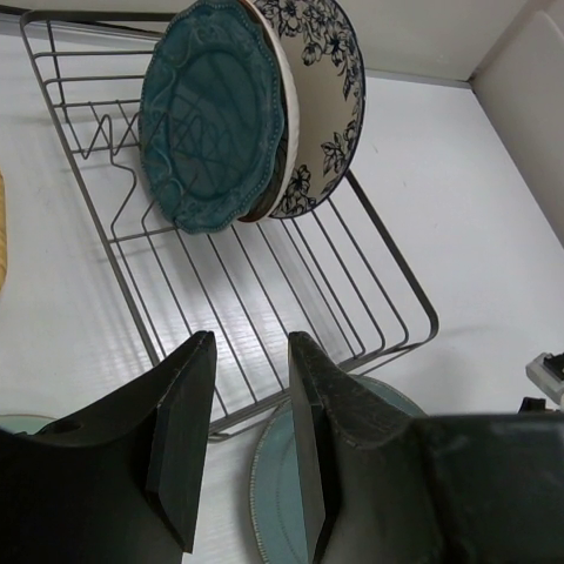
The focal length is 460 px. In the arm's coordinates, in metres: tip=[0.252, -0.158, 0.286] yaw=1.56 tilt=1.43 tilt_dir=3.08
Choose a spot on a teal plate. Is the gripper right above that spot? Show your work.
Teal plate: pixel (210, 112)
Spot straight below the gripper: (142, 468)
Offset right in the image: about 0.006 m
Offset up in the image: about 0.282 m
Image right, in the arm's axes = (cos(yaw), sin(yaw)) = (cos(1.56), sin(1.56)) = (0.011, 1.000)
Image up, in the arm's axes = (-sin(yaw), cos(yaw)) = (-1.000, 0.011)
Move = offset right * image right + offset up * image up = 0.006 * (0.011, 1.000) + 0.282 * (-1.000, 0.011) = (-0.282, 0.009) m
New position = tip + move = (0.252, -0.158) + (-0.282, 0.009) = (-0.030, -0.149) m
Distance to move = sqrt((-0.282)^2 + 0.009^2) = 0.282 m
Lined up (within 0.02 m)? 0.282 >= 0.02, so no
